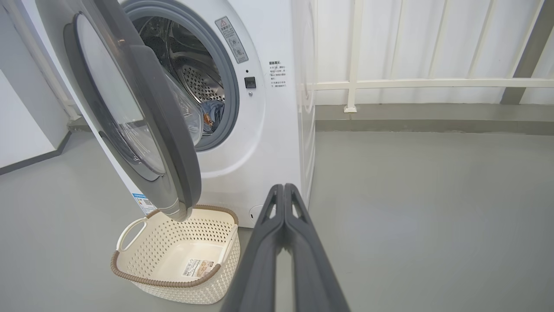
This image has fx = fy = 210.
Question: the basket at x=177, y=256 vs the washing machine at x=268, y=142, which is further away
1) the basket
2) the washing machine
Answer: 1

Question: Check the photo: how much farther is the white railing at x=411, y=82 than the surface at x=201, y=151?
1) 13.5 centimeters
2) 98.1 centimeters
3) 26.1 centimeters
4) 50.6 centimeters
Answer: 4

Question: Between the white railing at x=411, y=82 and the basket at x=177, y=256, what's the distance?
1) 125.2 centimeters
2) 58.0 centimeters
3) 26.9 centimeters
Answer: 1

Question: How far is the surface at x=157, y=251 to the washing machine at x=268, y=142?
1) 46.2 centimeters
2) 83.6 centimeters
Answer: 1

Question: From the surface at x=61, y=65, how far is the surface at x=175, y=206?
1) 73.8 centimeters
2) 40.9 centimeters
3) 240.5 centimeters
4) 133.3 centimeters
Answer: 2

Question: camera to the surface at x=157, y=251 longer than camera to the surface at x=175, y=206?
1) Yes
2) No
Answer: 1

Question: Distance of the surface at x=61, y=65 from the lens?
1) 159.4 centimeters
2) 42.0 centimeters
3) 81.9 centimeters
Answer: 2

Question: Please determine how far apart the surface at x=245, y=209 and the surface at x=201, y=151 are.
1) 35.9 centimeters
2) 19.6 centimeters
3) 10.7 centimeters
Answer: 2

